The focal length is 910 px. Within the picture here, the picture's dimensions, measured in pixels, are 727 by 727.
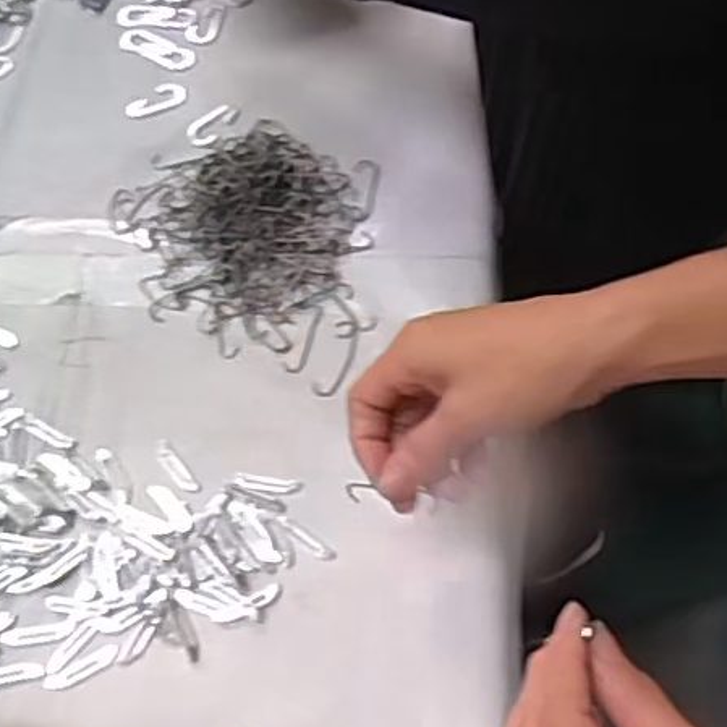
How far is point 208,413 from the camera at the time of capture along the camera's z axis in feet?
1.65

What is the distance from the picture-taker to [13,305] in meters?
0.54

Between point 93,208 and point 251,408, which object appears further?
point 93,208

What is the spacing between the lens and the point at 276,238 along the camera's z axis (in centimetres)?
53.9

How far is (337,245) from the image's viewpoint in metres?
0.54

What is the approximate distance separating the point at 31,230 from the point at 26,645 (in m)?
0.25

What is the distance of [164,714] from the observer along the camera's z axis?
43.7cm

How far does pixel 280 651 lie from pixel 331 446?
4.21 inches

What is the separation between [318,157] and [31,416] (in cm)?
22.9

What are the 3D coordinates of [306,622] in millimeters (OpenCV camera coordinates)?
(-28, 127, 451)

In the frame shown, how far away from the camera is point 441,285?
1.713ft

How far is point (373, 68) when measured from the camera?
60.1 cm

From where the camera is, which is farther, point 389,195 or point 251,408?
point 389,195

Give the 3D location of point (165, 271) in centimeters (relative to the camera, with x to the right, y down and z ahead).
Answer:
(-11.7, -5.5, 54.2)

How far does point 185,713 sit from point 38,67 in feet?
1.41

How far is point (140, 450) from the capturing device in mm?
494

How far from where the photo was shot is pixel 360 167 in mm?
565

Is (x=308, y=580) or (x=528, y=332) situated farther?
(x=308, y=580)

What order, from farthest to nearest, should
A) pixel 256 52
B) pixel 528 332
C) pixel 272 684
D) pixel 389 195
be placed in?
pixel 256 52, pixel 389 195, pixel 272 684, pixel 528 332

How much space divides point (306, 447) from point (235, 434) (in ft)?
0.13

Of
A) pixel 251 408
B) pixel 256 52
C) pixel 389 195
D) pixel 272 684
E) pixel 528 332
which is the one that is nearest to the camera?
pixel 528 332

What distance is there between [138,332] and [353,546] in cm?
17.9

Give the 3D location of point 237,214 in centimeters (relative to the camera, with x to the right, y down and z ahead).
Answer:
(-7.4, -8.8, 53.9)
